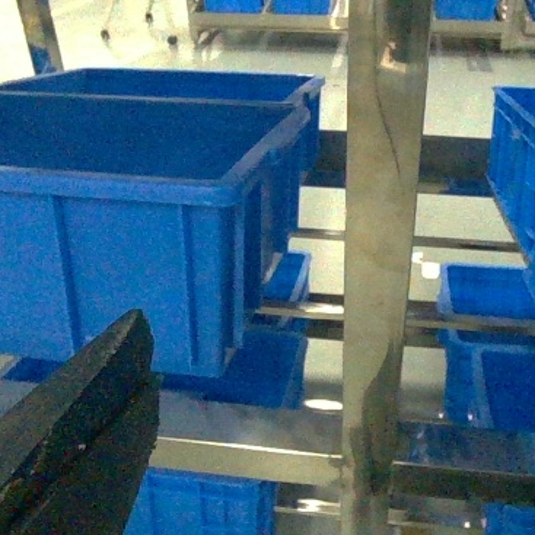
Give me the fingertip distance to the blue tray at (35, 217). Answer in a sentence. Measured from the fingertips, the blue tray at (35, 217) is 0.417 metres away.
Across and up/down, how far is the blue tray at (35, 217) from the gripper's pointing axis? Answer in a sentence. To center the blue tray at (35, 217) on the tool axis, the gripper moves 0.241 metres to the left and 0.165 metres down.
